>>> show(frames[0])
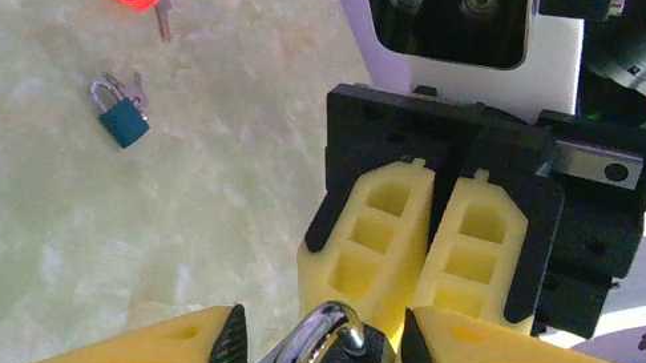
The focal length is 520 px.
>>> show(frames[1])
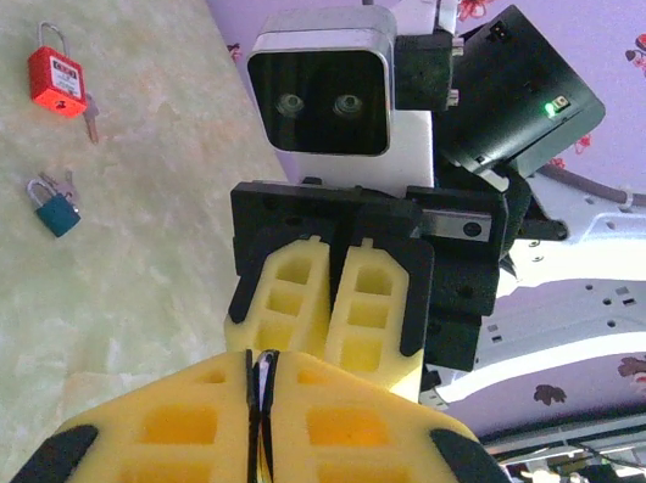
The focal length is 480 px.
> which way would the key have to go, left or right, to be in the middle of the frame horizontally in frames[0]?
Right
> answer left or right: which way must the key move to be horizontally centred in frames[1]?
Right
